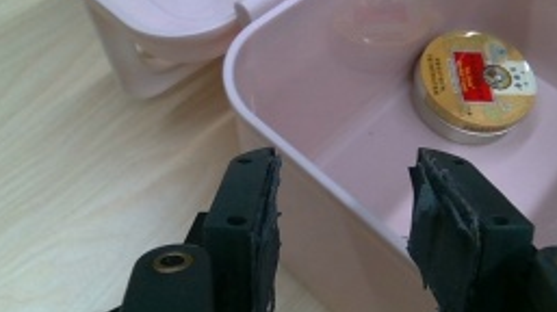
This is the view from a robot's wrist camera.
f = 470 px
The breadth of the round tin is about 7 cm.
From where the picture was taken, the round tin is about 27 cm away.
